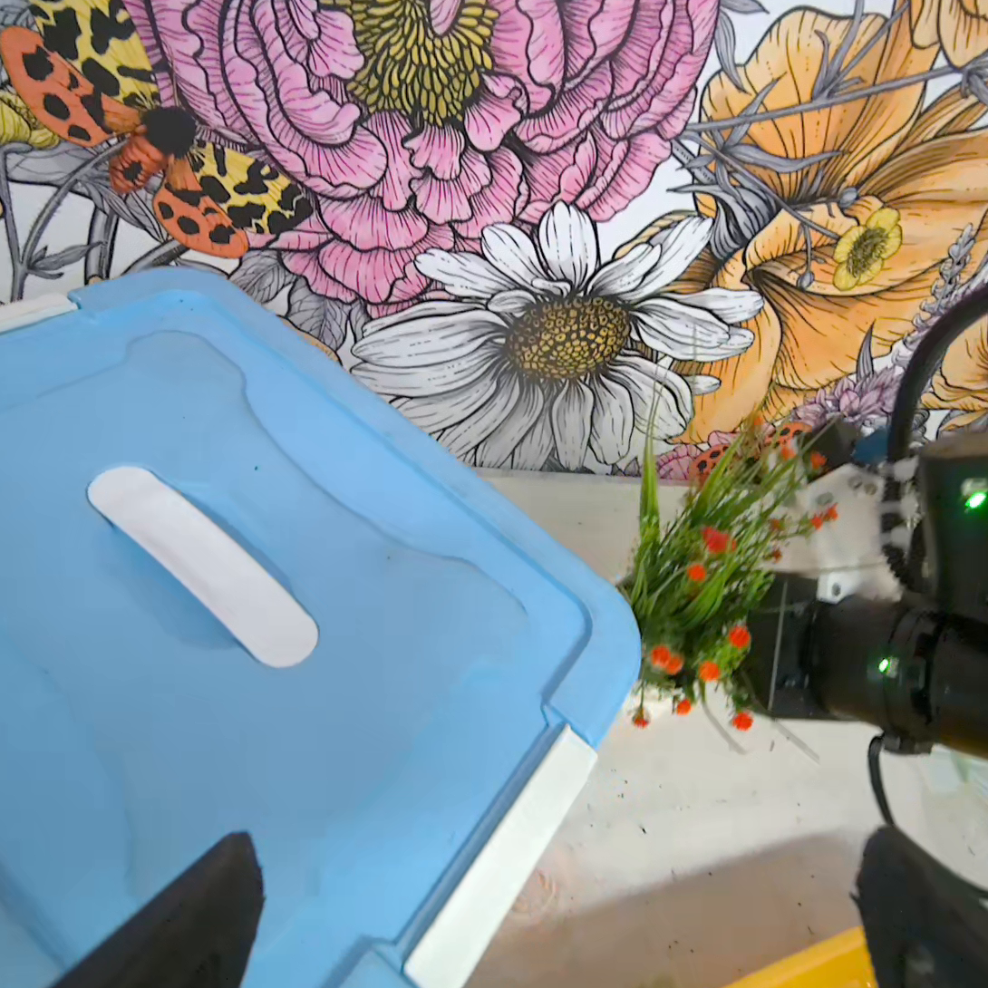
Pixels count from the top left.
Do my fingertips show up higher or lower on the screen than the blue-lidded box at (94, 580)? lower
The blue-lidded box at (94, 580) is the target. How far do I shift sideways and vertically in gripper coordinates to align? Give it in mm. left 176 millimetres; down 33 millimetres
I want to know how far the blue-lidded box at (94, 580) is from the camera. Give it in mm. 227 millimetres
